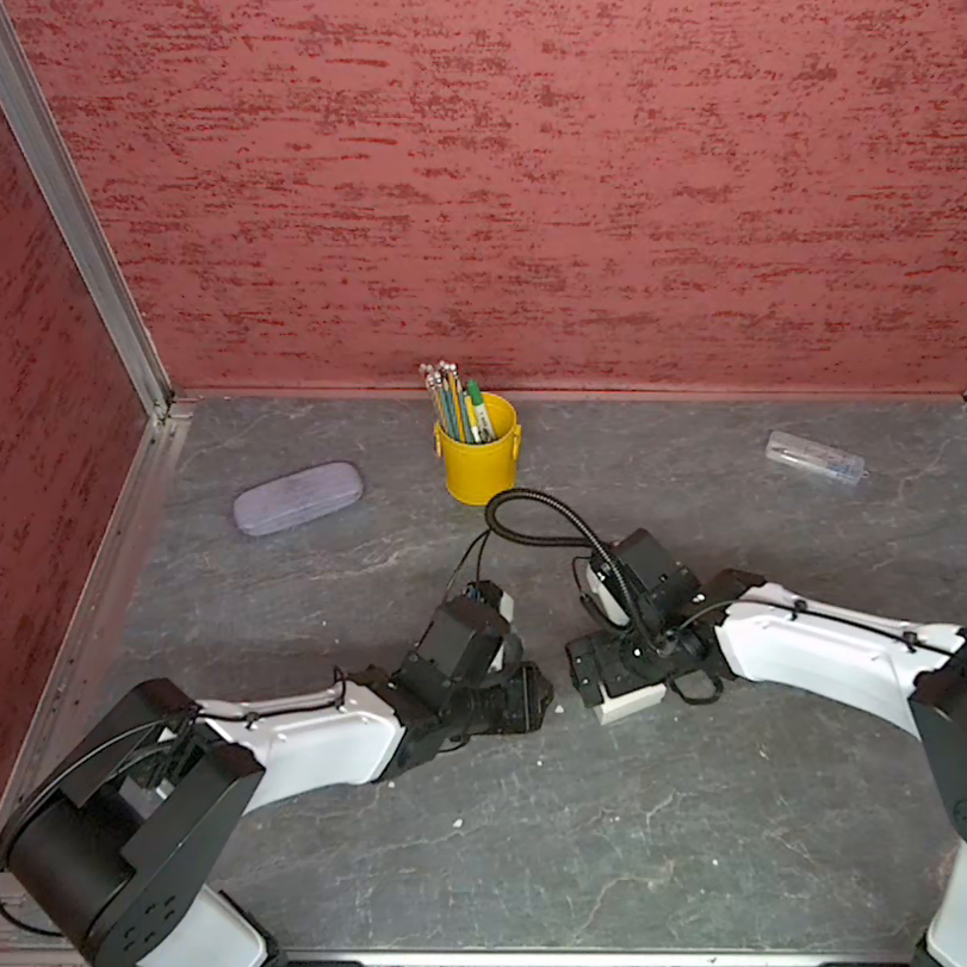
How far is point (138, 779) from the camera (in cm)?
50.3
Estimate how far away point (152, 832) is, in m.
0.453
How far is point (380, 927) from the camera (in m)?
0.801
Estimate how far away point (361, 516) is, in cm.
110.4
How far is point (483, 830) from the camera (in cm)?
85.8
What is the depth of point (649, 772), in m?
0.898
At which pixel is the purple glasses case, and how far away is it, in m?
(276, 502), 1.074 m
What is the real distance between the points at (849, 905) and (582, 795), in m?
0.270
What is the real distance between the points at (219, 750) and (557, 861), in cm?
45.2
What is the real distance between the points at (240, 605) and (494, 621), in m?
0.414
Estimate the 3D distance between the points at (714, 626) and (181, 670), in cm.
62.0
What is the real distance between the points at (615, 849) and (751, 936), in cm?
14.4
